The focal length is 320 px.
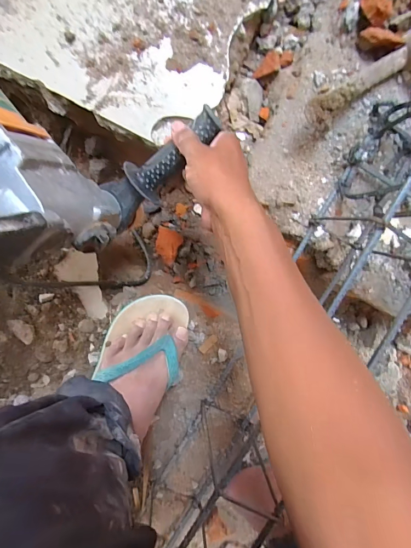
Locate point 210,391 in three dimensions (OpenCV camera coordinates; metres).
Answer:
(0.008, 0.200, 0.549)

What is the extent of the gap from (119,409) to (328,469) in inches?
8.13

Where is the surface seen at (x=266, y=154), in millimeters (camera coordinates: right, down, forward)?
(98, -191, 516)

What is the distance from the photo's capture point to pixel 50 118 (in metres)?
0.568

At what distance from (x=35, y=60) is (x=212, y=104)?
25.6cm

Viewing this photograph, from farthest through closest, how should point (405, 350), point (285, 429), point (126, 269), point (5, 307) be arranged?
point (405, 350) → point (126, 269) → point (5, 307) → point (285, 429)

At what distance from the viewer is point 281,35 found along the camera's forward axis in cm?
51.3

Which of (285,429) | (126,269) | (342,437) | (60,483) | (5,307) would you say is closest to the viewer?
(60,483)

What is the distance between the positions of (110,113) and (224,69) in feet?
0.587

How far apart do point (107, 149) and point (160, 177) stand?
0.820 ft

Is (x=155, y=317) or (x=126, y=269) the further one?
(x=126, y=269)

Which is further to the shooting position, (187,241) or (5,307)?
(187,241)

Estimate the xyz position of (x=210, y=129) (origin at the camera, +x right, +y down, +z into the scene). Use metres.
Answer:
(0.006, -0.169, 0.378)

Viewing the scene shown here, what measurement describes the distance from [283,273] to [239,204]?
3.23 inches

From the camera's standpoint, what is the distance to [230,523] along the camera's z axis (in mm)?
575

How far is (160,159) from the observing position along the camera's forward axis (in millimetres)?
396

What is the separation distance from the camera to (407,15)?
0.483m

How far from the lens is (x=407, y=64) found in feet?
1.615

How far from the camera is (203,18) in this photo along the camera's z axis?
1.509ft

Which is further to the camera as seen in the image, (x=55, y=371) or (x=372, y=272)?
(x=372, y=272)

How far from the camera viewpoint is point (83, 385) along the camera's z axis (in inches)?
12.74

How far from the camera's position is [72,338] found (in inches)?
19.73

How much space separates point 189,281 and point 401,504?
47.8cm
